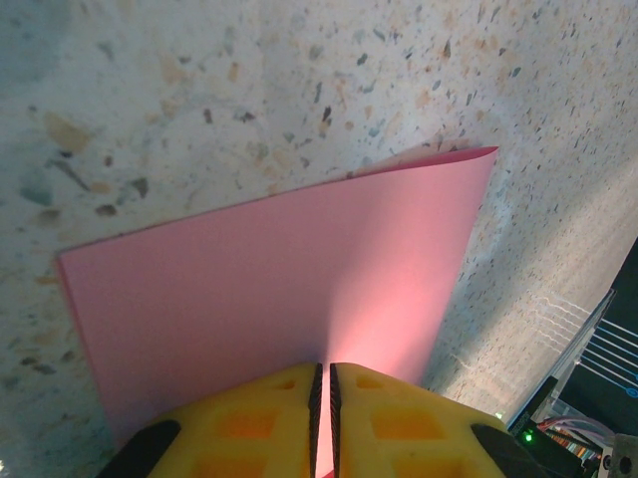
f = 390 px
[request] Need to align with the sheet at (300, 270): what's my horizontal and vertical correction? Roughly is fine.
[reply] left by 5 mm / up by 34 mm
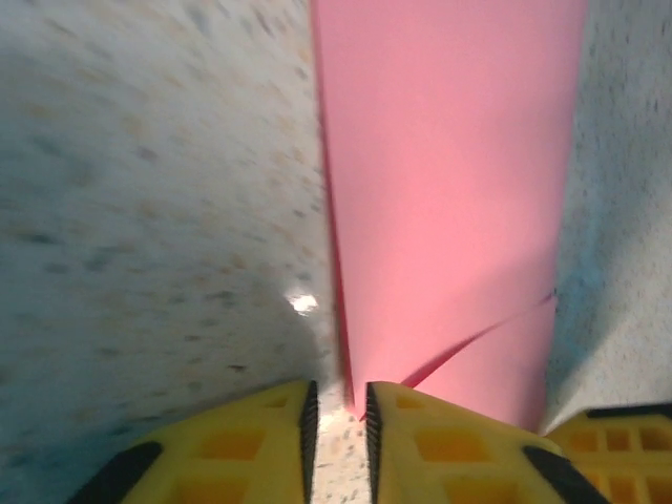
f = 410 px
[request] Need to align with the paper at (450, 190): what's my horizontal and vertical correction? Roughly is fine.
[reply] right by 29 mm / up by 38 mm
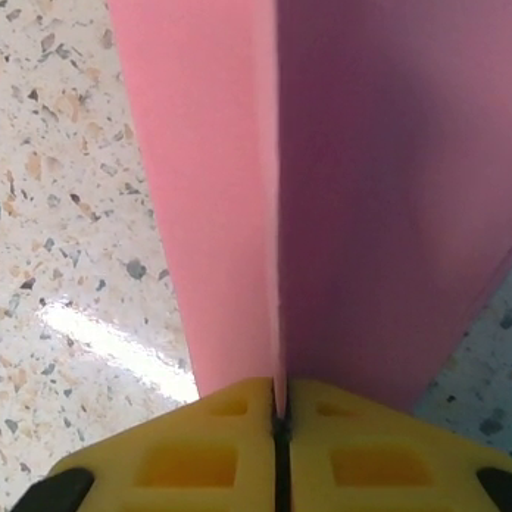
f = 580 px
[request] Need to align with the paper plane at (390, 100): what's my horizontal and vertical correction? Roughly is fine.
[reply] right by 16 mm / up by 46 mm
